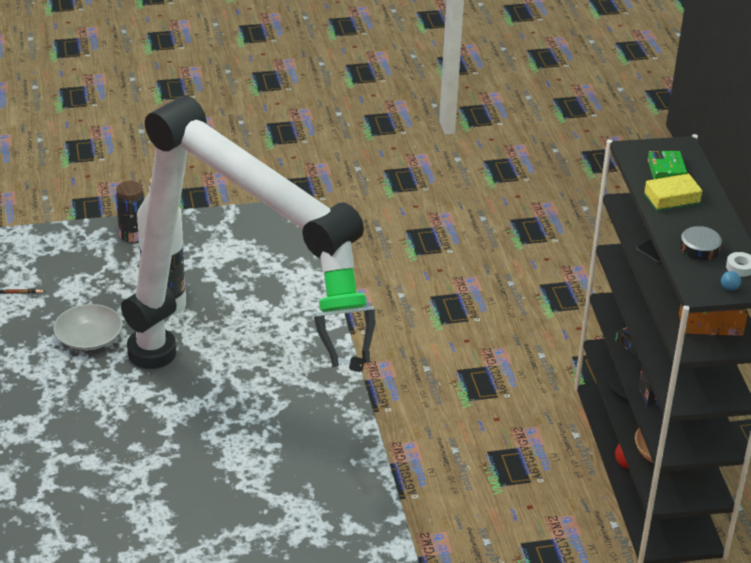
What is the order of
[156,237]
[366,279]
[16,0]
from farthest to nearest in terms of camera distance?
1. [16,0]
2. [366,279]
3. [156,237]

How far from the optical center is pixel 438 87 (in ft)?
18.40

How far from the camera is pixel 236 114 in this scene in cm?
544.5

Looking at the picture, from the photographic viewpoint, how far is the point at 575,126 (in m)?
5.45

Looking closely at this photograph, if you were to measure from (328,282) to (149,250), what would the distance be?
0.41m

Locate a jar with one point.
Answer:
(129, 209)

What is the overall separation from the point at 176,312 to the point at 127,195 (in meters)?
0.30

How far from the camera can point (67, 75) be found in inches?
220.67

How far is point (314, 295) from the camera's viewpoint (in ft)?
11.81

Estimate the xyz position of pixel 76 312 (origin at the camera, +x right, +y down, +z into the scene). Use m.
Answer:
(-0.612, 0.064, 3.498)

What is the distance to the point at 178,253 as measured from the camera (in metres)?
3.46

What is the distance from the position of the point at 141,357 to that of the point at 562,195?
208.0cm

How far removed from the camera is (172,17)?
592.5cm

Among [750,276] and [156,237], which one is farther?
[750,276]

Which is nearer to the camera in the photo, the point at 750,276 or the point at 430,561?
the point at 750,276

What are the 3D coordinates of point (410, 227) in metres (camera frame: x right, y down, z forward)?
(0.103, -0.158, 4.993)

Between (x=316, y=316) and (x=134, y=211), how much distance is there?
83.9cm

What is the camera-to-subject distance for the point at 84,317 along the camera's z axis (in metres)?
3.50
